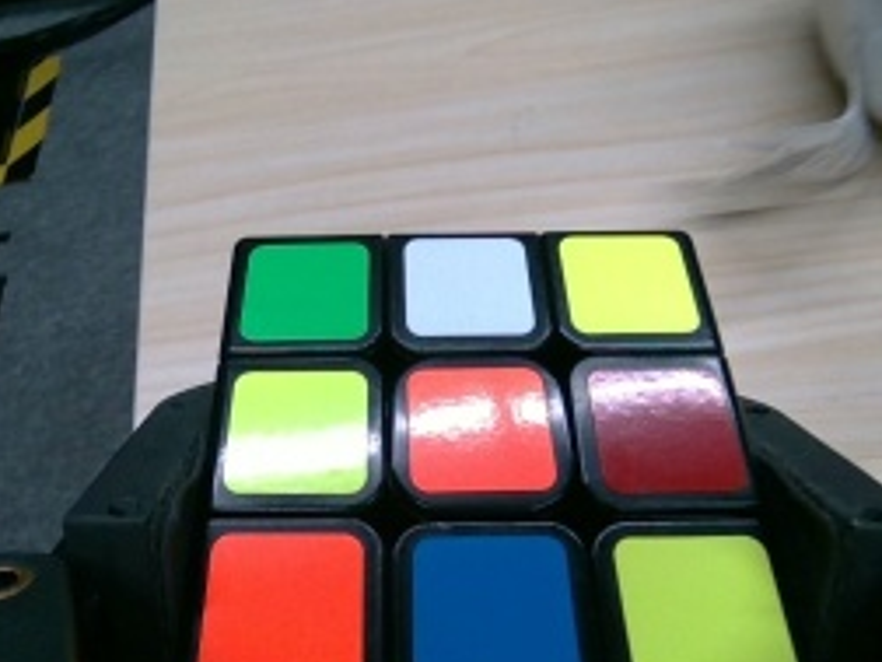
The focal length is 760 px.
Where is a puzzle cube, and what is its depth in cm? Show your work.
Pixel: (477, 471)
Edge pixels: (212, 512), (754, 504)
Apparent size = sqrt((754 - 212)^2 + (512 - 504)^2) = 542 px
True size ≈ 5.3 cm
Depth = focal length * true size / apparent size = 760 * 5.3 / 542 = 7.4 cm
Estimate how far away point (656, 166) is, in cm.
21.2
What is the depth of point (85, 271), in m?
1.089
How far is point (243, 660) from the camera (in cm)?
6.6
